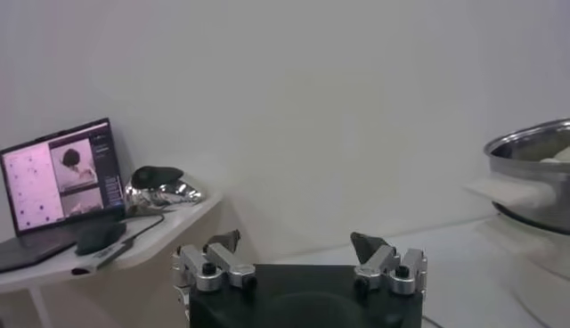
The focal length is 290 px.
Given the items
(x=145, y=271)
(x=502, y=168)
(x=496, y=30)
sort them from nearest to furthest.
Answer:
(x=502, y=168) < (x=496, y=30) < (x=145, y=271)

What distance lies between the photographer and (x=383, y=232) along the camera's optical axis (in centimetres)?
71.2

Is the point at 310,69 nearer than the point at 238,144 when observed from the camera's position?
Yes

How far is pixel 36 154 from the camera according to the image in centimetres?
78.7

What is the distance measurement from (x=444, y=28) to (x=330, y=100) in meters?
0.28

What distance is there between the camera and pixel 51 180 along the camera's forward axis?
0.78 m

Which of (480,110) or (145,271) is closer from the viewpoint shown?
(480,110)

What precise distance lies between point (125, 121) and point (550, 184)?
84.0 cm

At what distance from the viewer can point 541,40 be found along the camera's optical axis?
0.60 m

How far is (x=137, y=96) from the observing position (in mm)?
743

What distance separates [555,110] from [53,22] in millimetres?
1194

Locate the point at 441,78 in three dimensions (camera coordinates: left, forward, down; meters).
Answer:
(-0.340, 0.639, -0.189)

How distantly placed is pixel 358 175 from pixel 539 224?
40.4 cm

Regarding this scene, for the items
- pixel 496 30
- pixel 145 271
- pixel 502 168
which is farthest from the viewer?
pixel 145 271

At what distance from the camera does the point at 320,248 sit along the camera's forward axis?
0.74m

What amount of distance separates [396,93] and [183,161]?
0.54 m

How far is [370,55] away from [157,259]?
768 mm

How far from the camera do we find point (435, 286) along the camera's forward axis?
494mm

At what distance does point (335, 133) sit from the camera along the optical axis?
69.0 cm

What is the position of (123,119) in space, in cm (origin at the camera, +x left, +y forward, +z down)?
(42.5, 75.9, -11.8)

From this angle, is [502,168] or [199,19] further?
[199,19]

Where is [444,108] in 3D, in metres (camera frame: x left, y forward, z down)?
(-0.353, 0.648, -0.127)

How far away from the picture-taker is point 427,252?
0.60m
